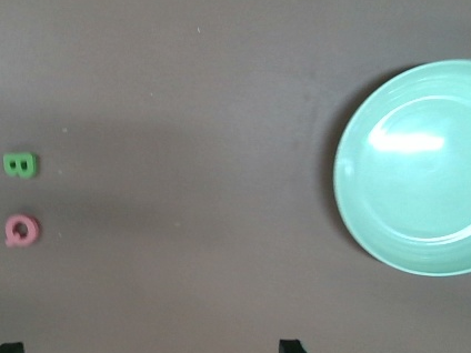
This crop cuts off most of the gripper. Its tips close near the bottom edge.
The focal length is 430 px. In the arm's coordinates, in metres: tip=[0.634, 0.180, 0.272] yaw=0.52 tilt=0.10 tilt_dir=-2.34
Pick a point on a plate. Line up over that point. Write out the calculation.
Plate: at (433, 167)
Going straight down, the gripper lands at: (192, 211)
Error right in the image: about 0.230 m
Error up in the image: about 0.046 m
Image right, in the arm's axes = (cos(yaw), sin(yaw)) = (cos(0.52), sin(0.52)) = (0.868, 0.497)
Image up, in the arm's axes = (-sin(yaw), cos(yaw)) = (-0.497, 0.868)
Move = error right * image right + error up * image up = 0.230 * (0.868, 0.497) + 0.046 * (-0.497, 0.868) = (0.177, 0.154) m
Target = tip + move = (0.634, 0.180) + (0.177, 0.154) = (0.811, 0.334) m
Distance to move = sqrt(0.177^2 + 0.154^2) = 0.235 m
Lined up before moving (within 0.02 m)? 0.235 >= 0.02, so no
